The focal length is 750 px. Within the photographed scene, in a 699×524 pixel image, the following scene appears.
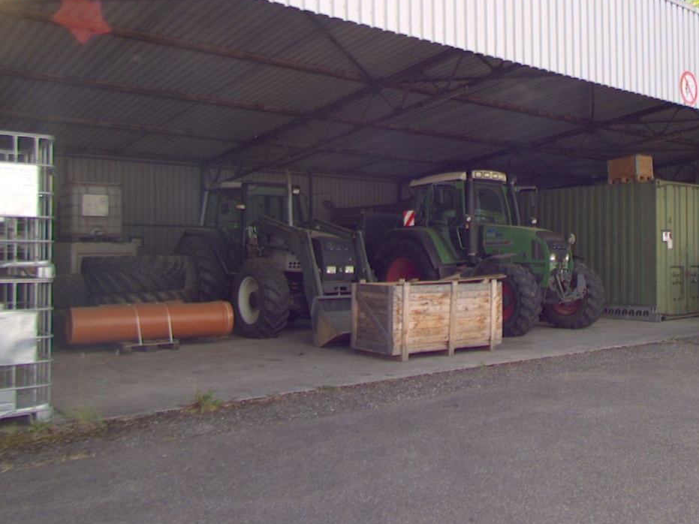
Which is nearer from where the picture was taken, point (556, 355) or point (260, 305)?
point (556, 355)

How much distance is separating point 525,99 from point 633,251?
4761mm

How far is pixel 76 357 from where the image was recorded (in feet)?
34.0

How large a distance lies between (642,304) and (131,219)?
45.4 feet

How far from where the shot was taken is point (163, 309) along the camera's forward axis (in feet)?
37.0

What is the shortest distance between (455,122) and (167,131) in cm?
744

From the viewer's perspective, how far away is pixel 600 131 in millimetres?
19740

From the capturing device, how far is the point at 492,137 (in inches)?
853

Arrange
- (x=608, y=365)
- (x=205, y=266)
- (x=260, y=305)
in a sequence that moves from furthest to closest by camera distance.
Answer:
(x=205, y=266), (x=260, y=305), (x=608, y=365)

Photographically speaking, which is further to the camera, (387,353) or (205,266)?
(205,266)

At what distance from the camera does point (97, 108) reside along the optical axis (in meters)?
17.2

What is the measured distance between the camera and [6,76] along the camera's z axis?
1492 cm

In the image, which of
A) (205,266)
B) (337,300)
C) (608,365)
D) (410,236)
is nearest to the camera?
(608,365)

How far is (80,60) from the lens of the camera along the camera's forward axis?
14.2 metres

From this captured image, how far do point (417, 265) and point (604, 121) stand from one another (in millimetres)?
8672

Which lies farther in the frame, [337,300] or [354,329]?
[337,300]

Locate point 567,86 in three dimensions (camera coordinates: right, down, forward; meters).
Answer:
(5.14, -3.98, 17.09)

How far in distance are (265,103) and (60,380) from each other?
10.1m

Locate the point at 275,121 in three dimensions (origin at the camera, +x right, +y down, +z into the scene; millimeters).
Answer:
(-1844, -3435, 19020)

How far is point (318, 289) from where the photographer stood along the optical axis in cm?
1199

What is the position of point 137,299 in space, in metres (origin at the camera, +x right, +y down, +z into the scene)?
(-3.36, 0.57, 12.31)

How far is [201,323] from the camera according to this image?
11.5 meters

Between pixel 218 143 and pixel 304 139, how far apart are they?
233cm
